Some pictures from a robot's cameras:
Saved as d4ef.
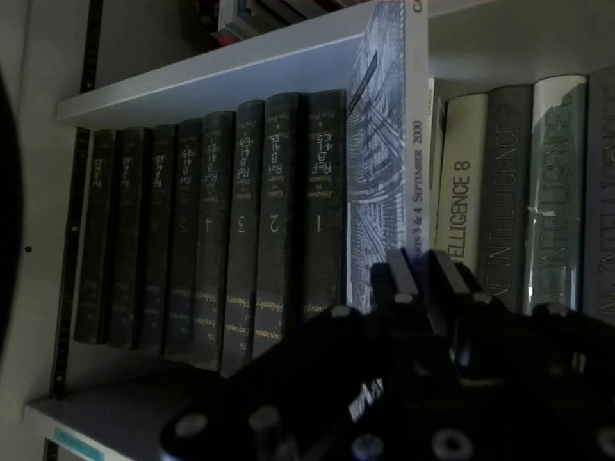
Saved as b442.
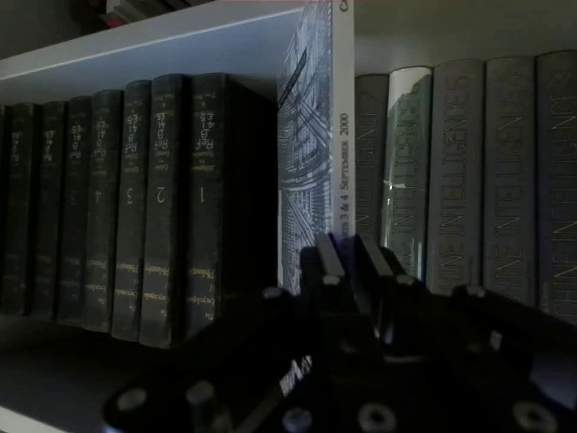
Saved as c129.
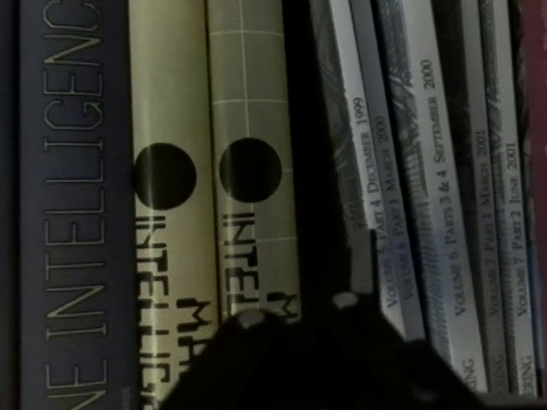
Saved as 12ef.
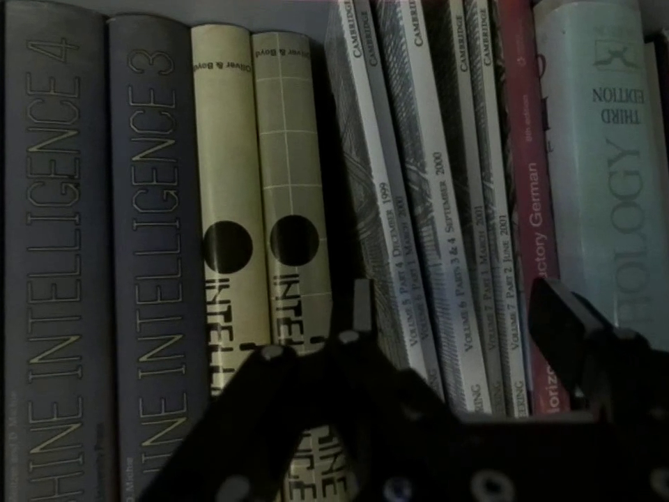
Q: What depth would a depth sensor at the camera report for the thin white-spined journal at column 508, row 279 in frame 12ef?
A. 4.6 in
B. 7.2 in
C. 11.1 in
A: B
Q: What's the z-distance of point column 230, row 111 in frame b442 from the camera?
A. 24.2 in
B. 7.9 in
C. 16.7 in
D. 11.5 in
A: C
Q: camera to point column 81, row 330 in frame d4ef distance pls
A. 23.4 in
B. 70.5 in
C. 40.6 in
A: A
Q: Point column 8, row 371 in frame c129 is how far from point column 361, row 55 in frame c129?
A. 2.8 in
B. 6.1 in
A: B
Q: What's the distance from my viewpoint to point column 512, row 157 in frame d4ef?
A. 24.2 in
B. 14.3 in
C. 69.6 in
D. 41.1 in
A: B
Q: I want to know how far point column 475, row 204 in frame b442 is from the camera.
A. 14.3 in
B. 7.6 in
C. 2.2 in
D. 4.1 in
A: A
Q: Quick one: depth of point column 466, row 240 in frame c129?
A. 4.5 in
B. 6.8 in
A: B
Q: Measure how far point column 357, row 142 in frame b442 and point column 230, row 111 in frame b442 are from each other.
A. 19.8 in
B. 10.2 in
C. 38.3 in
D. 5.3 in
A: D
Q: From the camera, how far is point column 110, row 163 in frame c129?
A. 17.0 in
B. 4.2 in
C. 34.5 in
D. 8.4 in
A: D
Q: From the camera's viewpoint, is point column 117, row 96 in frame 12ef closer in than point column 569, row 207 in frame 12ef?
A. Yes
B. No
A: B
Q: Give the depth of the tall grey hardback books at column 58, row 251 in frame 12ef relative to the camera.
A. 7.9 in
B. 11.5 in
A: A
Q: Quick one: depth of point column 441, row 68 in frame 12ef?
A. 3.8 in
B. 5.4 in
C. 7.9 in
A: C
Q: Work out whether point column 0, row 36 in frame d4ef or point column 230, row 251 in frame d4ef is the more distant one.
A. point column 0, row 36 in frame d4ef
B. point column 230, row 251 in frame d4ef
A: A
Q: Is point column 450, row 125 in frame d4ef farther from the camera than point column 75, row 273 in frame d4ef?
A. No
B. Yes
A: A
